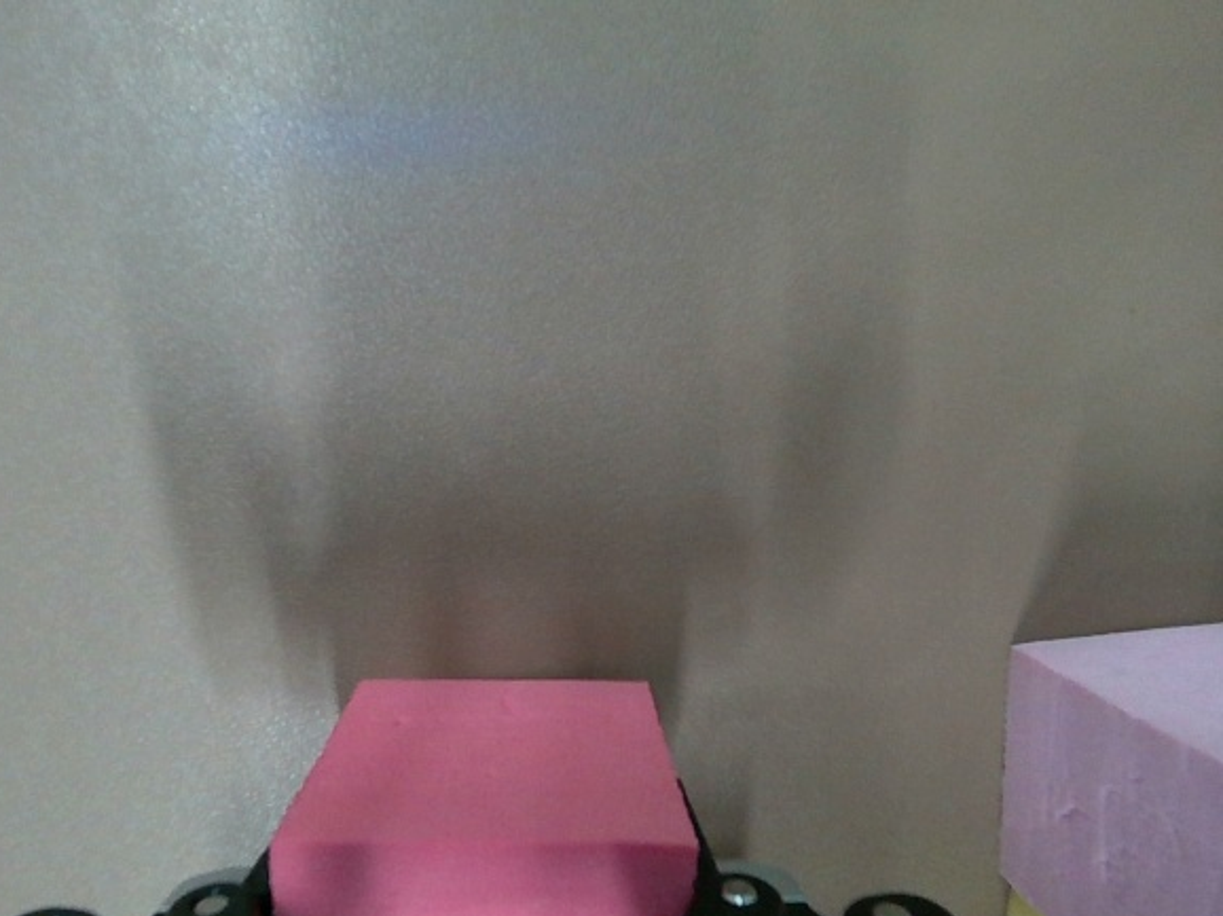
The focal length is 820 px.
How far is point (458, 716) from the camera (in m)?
0.151
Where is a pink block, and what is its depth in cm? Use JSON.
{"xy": [483, 855], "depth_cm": 11.0}
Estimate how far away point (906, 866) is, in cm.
19.2
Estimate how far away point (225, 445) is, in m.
0.155
